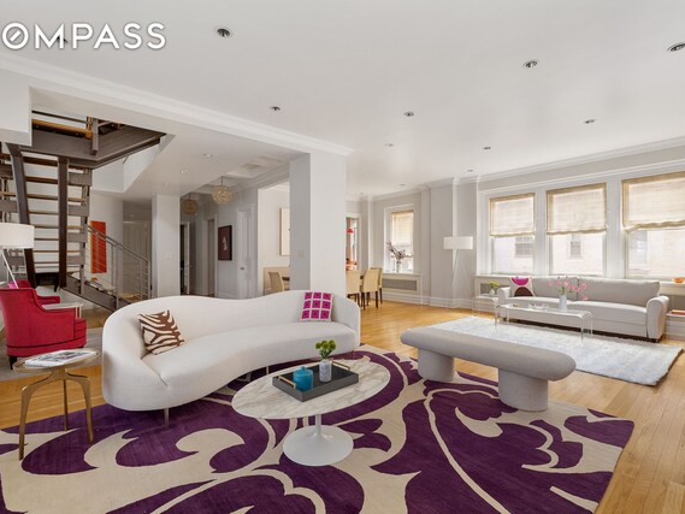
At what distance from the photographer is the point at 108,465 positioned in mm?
2028

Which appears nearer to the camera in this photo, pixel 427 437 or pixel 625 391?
pixel 427 437

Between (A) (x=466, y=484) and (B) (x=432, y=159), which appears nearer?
(A) (x=466, y=484)

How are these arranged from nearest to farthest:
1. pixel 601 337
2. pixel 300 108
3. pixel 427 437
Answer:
pixel 427 437 → pixel 300 108 → pixel 601 337

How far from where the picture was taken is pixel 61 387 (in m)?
3.24

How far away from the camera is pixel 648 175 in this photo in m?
5.62

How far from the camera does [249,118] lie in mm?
4249

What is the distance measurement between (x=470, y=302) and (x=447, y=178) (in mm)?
2691

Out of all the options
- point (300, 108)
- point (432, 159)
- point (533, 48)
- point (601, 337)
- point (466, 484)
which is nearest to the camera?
point (466, 484)

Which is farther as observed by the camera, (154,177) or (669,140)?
(154,177)

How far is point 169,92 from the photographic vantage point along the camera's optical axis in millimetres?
3516

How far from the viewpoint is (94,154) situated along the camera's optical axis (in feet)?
14.8

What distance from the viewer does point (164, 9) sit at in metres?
2.35

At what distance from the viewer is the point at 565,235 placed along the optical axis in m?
6.55

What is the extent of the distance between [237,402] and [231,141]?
11.4 ft

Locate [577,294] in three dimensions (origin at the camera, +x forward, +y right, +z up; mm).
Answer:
(5846, 3758, -600)

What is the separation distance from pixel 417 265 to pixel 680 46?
631cm

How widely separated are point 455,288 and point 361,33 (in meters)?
6.18

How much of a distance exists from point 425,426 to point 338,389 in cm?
78

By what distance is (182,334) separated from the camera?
3.38 meters

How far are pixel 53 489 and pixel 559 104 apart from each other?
17.3 feet

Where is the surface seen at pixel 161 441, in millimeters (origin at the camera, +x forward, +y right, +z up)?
(2292, -1169, -1190)

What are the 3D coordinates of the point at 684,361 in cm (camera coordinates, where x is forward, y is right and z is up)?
(405, 377, -116)
